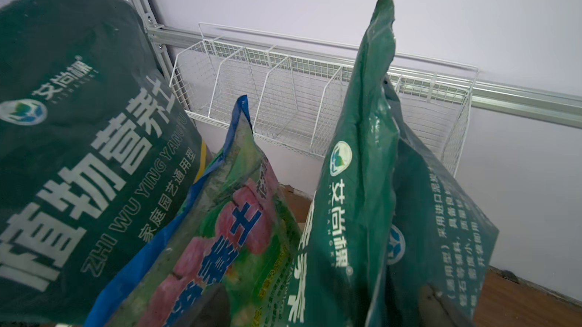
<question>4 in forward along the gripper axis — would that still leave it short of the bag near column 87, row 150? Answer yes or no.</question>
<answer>no</answer>
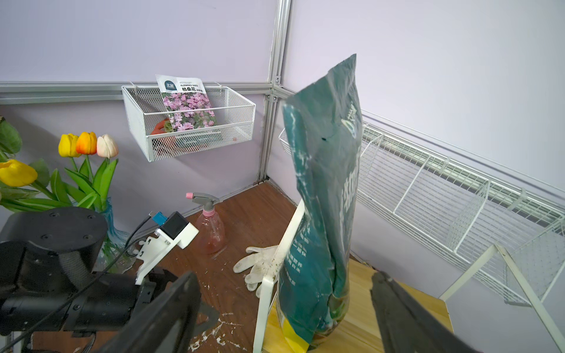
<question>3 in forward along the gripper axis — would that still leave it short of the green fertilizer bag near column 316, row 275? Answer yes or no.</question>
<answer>no</answer>
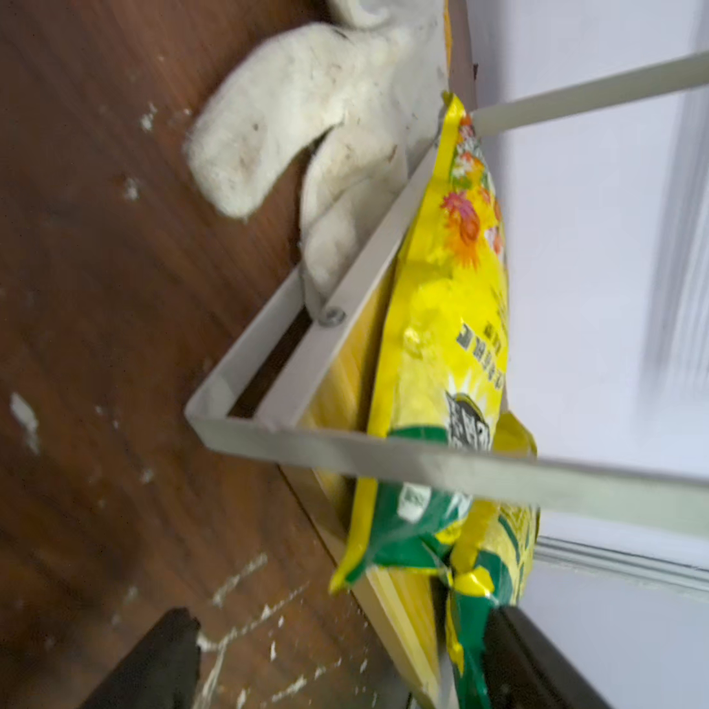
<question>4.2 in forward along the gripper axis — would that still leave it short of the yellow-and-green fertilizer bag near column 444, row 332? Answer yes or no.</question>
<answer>no</answer>
